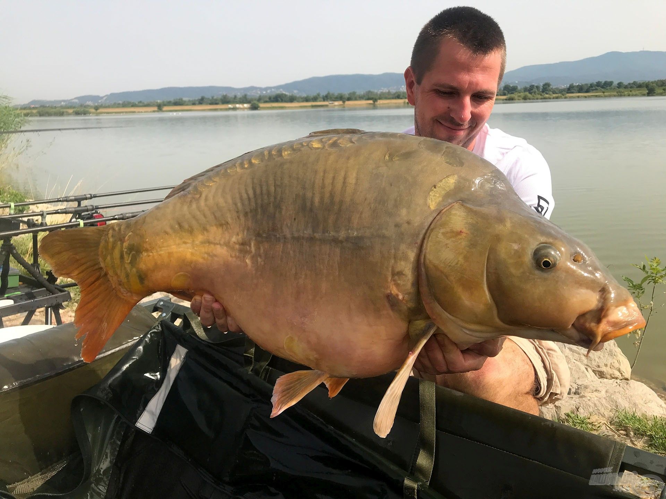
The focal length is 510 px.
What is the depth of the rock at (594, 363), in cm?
270.7
